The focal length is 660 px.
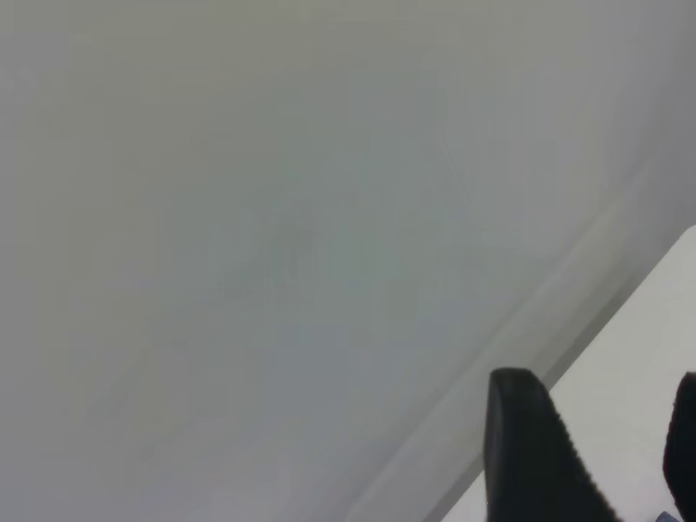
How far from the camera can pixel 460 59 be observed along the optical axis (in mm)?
408

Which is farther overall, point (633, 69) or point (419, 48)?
point (633, 69)

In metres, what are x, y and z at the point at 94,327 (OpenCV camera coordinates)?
(-0.127, 0.029, 0.326)

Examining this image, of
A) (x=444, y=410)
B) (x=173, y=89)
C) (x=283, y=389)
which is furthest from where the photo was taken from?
(x=444, y=410)

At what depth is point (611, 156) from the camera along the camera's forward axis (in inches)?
22.14

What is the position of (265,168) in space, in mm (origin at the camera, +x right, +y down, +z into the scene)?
(-47, -53, 350)

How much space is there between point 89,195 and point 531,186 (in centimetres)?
33.1

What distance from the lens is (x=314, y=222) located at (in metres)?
0.387

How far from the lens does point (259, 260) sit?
0.372 m

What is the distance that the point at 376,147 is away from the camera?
1.291ft

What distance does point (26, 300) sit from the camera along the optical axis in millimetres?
301

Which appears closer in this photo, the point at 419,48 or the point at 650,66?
the point at 419,48

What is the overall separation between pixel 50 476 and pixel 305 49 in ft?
0.835

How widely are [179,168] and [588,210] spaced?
1.254ft

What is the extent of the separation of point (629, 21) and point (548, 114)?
0.098m

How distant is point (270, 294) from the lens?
388 mm

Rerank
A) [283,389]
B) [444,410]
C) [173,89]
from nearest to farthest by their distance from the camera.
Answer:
[173,89]
[283,389]
[444,410]

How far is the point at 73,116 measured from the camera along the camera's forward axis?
0.923 ft

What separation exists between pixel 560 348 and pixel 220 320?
1.285 feet

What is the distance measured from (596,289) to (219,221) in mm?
425

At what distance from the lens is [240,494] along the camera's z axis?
0.447m

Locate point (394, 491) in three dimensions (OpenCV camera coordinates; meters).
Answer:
(0.034, 0.190, 0.570)

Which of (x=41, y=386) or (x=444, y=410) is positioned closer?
(x=41, y=386)
